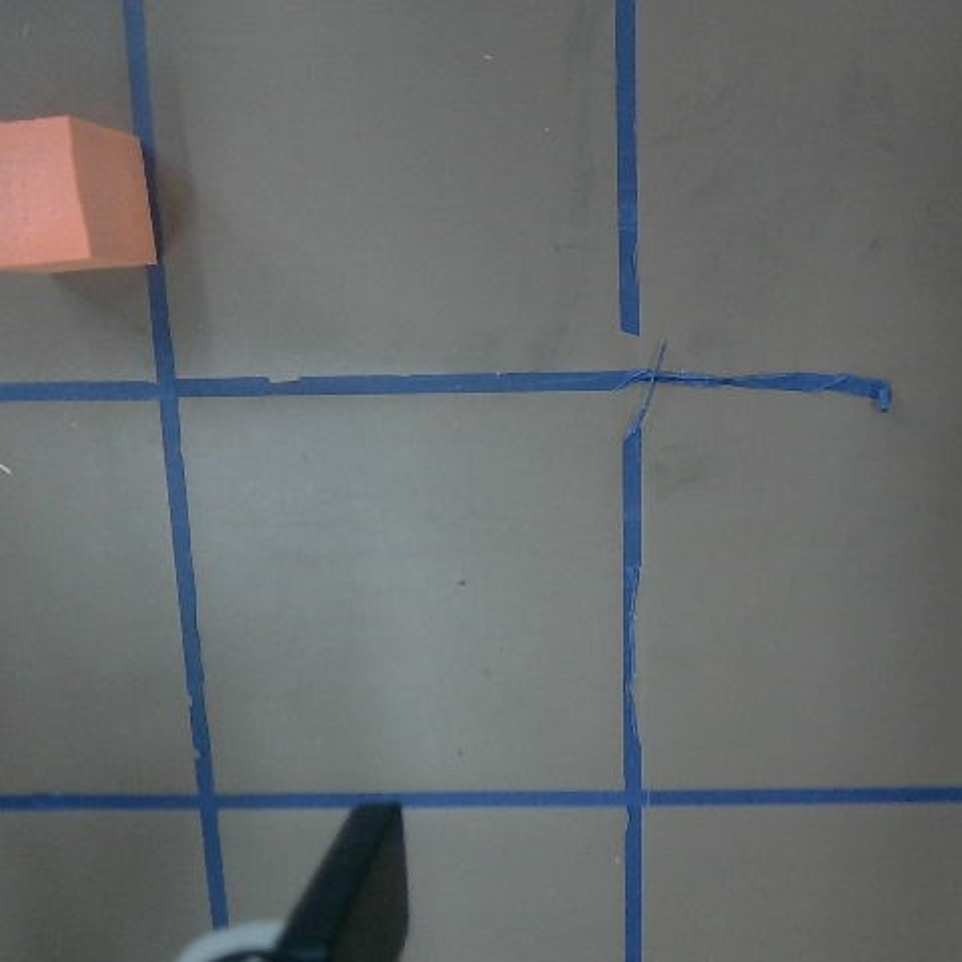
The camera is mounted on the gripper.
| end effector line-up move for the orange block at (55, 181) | Left 0.265 meters, up 0.164 meters |
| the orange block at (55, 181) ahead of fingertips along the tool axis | 0.278 meters |
